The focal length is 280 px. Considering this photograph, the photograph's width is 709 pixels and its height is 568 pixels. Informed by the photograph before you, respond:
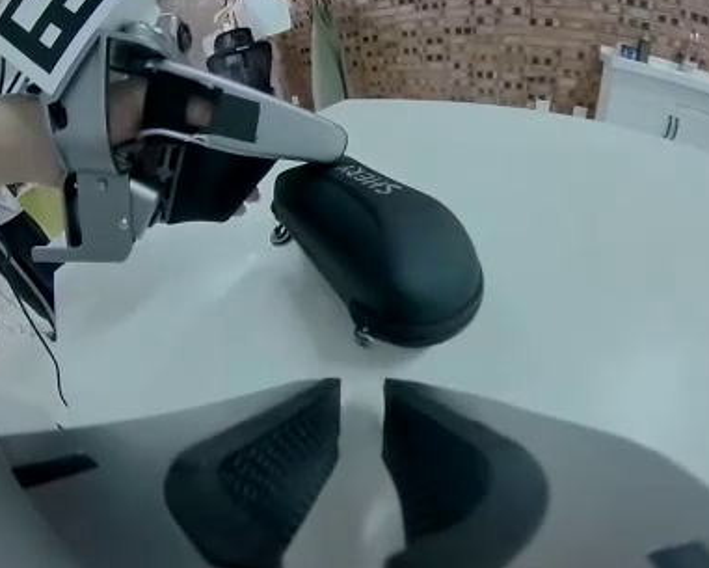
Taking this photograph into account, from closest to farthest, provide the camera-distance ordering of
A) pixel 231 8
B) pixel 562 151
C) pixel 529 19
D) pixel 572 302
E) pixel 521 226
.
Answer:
pixel 572 302
pixel 521 226
pixel 562 151
pixel 529 19
pixel 231 8

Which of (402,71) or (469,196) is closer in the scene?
(469,196)

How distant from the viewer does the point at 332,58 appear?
5.048ft

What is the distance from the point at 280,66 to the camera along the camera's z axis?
2.15 metres

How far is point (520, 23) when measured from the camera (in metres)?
1.05

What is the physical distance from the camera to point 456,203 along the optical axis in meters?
0.22

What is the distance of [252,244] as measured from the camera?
23.3 centimetres

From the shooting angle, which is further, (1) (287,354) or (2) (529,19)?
(2) (529,19)

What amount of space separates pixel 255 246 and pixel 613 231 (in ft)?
0.92

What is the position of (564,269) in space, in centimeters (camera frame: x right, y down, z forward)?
(13.0, -0.5, 15.1)

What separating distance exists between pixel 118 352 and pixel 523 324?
0.905 feet

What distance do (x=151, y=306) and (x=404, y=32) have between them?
7.190ft

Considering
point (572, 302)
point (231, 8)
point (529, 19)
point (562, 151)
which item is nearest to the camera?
point (572, 302)

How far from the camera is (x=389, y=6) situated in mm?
1351

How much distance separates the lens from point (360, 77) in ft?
6.23

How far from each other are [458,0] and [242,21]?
1.58 m

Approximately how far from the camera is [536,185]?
8.28 inches

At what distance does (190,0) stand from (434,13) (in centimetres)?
307.3

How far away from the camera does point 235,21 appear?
4.767 feet

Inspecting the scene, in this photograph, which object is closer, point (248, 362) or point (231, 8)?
point (248, 362)

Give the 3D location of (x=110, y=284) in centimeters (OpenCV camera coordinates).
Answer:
(-25.3, 0.9, 24.0)

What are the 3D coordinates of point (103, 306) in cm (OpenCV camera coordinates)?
(-24.1, 3.0, 22.1)

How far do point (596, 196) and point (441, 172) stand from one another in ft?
0.47
